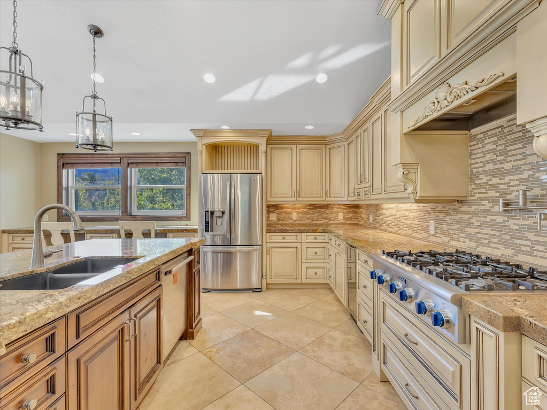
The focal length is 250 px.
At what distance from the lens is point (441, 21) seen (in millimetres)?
1301

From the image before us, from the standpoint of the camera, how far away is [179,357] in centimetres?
204

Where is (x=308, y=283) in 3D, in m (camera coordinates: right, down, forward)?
(0.53, 1.20, 3.77)

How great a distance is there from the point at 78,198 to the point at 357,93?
4.94 m

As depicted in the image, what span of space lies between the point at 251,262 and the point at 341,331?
160cm

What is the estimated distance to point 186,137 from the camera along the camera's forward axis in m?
4.17

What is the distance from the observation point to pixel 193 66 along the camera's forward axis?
266 centimetres

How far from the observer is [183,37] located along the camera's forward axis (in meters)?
2.38

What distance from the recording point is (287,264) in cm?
375

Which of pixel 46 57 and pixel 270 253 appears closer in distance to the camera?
pixel 46 57

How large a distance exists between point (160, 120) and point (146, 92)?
1.46 feet

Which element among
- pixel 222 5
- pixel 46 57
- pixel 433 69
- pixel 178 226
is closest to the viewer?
pixel 433 69

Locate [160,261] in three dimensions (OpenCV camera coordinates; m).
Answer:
(-0.75, 0.38, 1.65)

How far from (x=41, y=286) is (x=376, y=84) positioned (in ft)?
11.1

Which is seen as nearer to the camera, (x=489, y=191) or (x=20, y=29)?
(x=489, y=191)

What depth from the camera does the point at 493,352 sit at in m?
0.81

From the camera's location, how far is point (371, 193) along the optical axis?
109 inches

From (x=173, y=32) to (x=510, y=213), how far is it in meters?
3.02

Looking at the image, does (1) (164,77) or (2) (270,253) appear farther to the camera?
(2) (270,253)

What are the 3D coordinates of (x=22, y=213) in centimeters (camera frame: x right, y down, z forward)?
(-419, 14, 413)

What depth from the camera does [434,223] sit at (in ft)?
7.24

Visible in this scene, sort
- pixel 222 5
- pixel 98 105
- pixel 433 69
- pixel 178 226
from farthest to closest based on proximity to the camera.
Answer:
pixel 178 226 > pixel 98 105 > pixel 222 5 > pixel 433 69

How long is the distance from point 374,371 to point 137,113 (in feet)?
12.4
